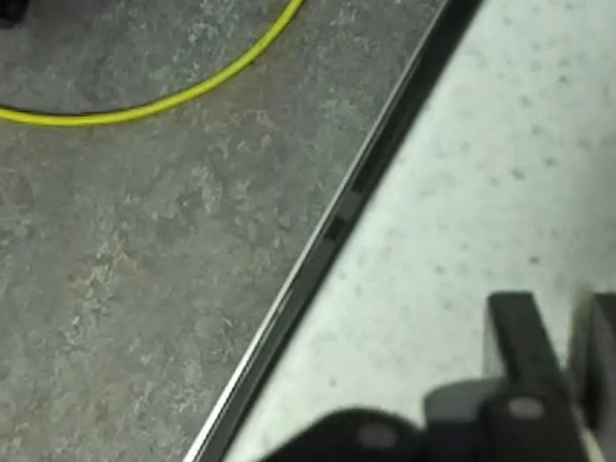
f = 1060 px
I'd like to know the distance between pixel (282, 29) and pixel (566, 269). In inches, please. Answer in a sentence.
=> distance from pixel (282, 29) to pixel (566, 269) is roughly 35.4 in
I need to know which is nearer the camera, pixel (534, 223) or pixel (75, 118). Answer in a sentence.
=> Of pixel (534, 223) and pixel (75, 118), the lower depth value goes to pixel (534, 223).
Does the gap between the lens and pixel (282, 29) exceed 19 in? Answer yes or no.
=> yes
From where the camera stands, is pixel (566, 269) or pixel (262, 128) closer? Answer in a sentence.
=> Of the two, pixel (566, 269) and pixel (262, 128), the one nearest the camera is pixel (566, 269).
